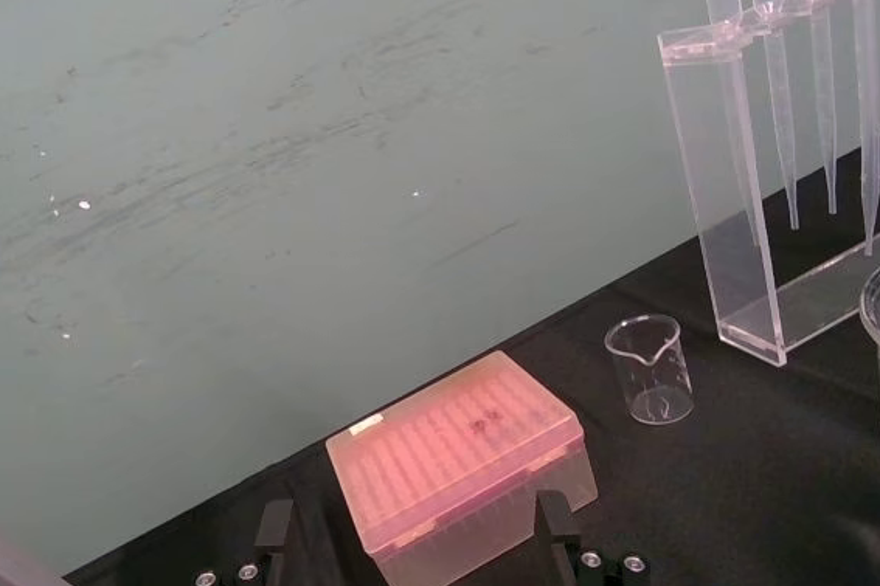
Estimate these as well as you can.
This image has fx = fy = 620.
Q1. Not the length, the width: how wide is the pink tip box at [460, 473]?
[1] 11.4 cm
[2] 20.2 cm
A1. 1

